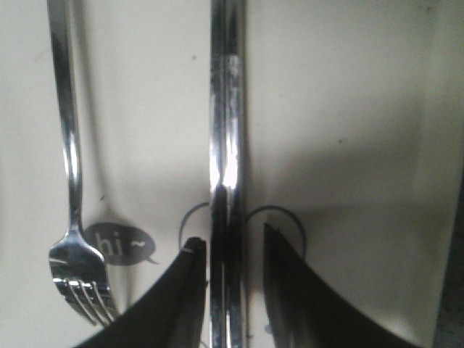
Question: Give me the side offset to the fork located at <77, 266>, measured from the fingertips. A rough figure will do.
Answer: Something like 0.06 m left.

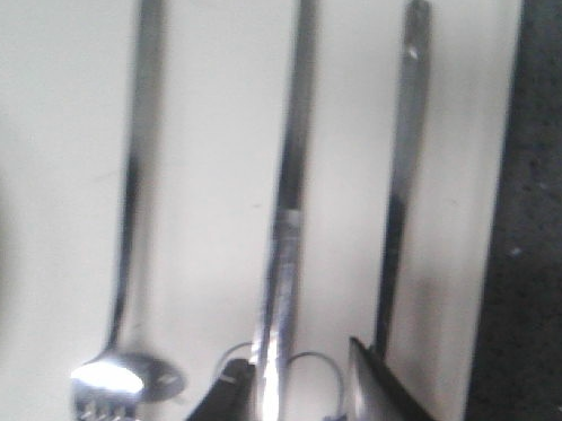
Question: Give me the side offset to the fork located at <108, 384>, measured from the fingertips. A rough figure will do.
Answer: Something like 0.07 m left.

